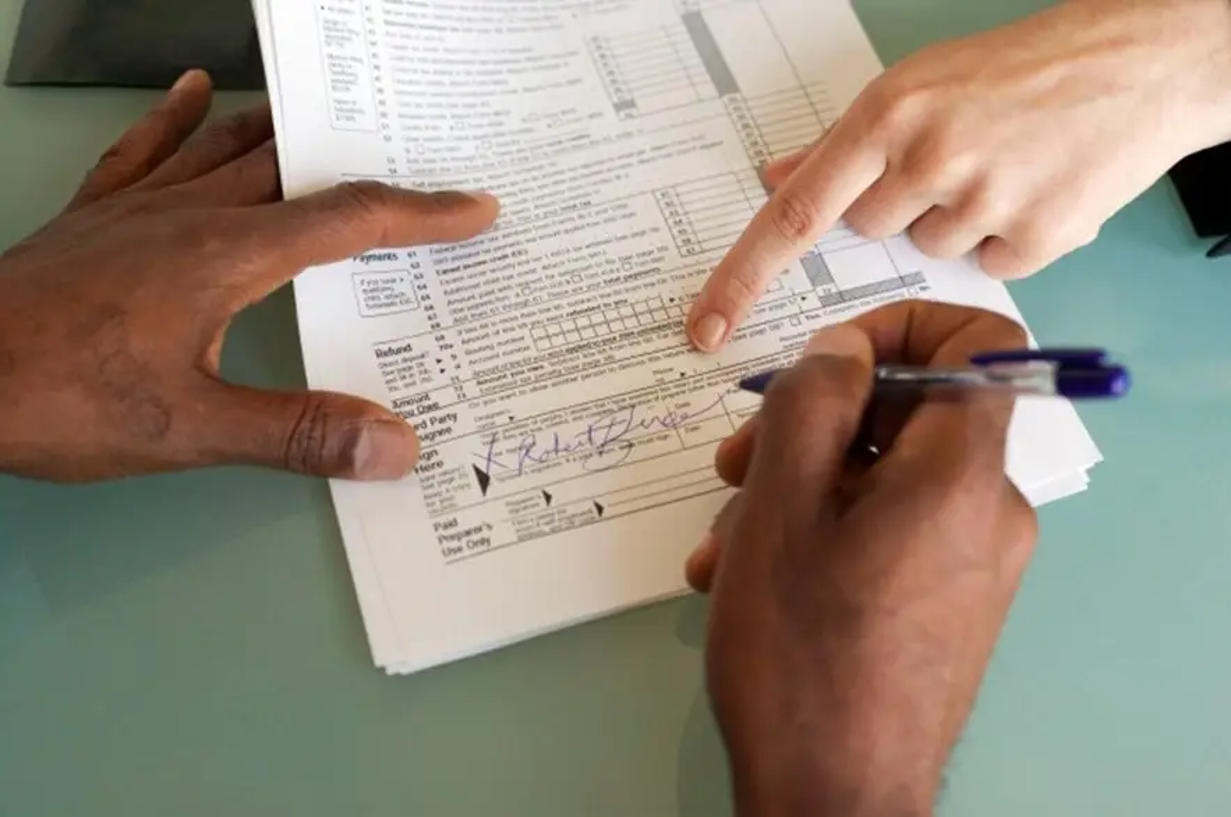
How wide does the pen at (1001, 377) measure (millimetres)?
12 mm.
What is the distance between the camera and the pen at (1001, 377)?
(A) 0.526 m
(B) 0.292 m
(A)
